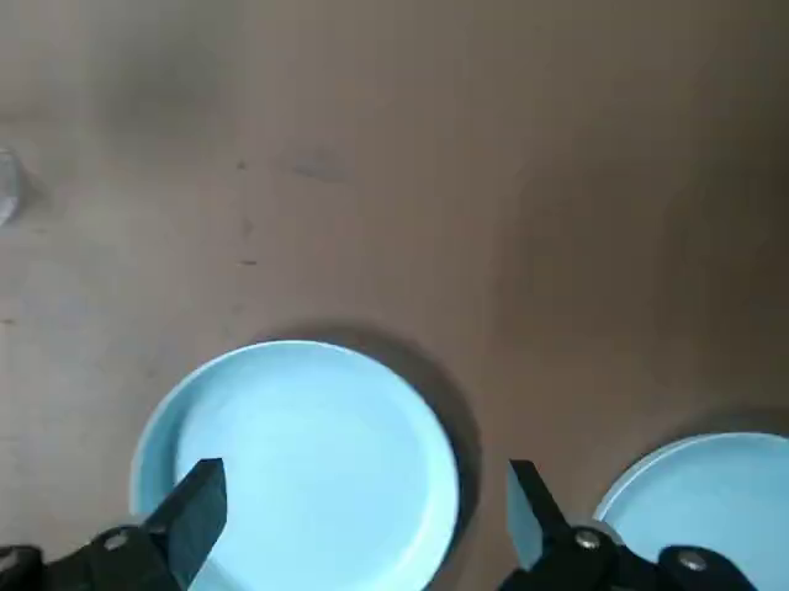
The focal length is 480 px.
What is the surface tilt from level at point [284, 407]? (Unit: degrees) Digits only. 1
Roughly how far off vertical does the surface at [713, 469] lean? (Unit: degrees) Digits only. 86
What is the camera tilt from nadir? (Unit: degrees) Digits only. 5
